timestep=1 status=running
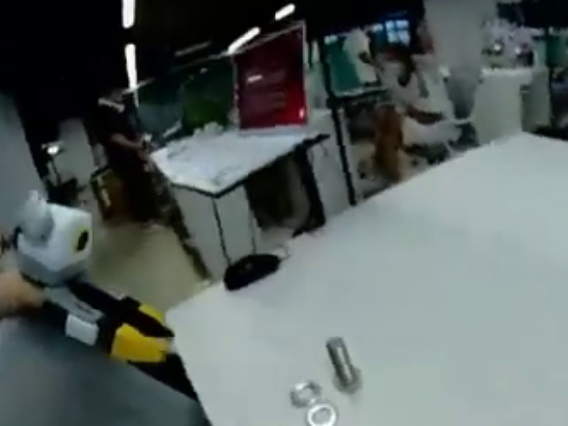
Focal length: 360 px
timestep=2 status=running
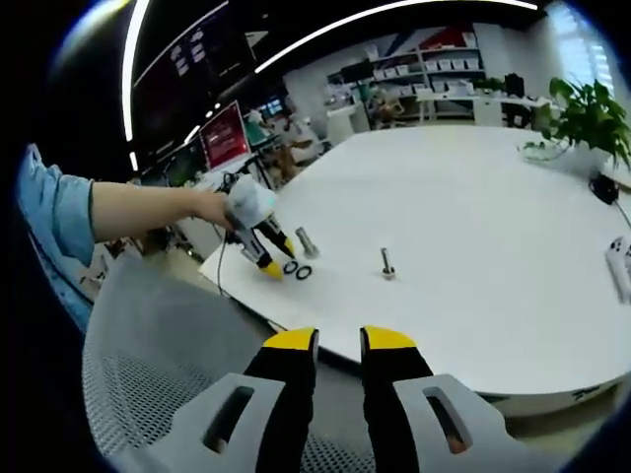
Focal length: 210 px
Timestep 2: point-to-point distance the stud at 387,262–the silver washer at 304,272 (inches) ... 6.9
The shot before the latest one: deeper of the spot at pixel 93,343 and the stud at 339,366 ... stud at 339,366
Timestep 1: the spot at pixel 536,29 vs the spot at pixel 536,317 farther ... spot at pixel 536,29
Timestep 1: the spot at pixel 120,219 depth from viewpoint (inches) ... 207.7
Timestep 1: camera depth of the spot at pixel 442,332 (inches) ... 15.7
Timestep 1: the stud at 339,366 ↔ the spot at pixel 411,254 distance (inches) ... 11.5
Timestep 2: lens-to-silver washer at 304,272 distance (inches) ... 16.3
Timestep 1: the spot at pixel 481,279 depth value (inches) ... 18.3
